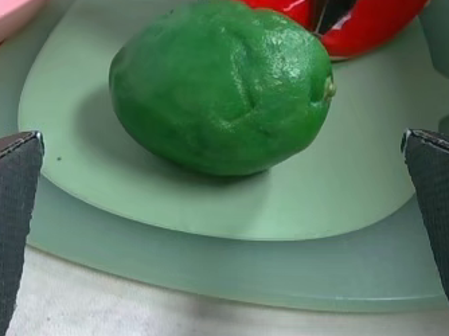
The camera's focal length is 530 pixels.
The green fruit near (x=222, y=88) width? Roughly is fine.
around 6 centimetres
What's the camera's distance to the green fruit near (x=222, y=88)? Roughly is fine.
around 14 centimetres
